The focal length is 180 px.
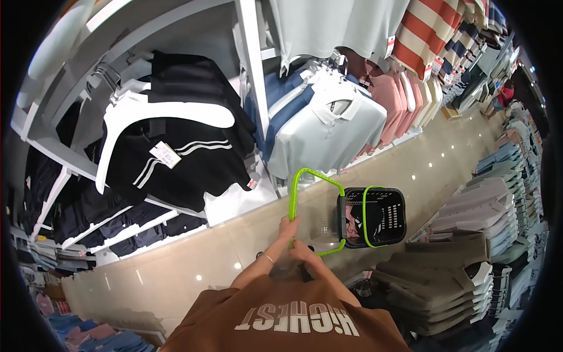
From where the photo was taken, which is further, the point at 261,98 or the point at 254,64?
the point at 261,98

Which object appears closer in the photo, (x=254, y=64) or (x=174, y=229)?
(x=254, y=64)

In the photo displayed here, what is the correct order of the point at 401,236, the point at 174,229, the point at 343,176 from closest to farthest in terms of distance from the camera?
the point at 401,236 < the point at 174,229 < the point at 343,176

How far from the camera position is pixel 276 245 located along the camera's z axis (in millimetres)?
509

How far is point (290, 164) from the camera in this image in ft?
2.481

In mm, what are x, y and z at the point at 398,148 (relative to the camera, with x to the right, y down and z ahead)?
(1232, -331, 1539)

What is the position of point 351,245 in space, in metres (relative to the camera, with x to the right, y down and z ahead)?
(0.432, 0.388, 0.950)

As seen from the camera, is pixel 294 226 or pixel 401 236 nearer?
pixel 294 226

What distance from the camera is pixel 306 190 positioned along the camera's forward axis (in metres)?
1.441

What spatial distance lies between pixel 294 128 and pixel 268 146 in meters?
0.140

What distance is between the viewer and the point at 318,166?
1027 millimetres

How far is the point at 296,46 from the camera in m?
0.349

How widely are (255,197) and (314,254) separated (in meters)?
0.889

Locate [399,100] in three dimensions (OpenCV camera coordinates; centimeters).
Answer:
(52.8, -34.9, 59.7)

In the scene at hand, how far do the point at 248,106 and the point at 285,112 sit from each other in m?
0.191

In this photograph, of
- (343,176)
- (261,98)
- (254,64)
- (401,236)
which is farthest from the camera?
(343,176)

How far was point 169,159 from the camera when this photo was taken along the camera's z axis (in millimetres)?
458

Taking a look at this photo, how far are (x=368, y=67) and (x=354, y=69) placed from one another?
9.0 centimetres

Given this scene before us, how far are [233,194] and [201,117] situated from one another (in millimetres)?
1061

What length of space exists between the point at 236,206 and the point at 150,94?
1.103m

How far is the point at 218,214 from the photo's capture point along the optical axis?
4.415 ft

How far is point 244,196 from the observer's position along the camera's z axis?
135.0 centimetres

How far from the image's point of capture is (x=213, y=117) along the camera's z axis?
1.124ft
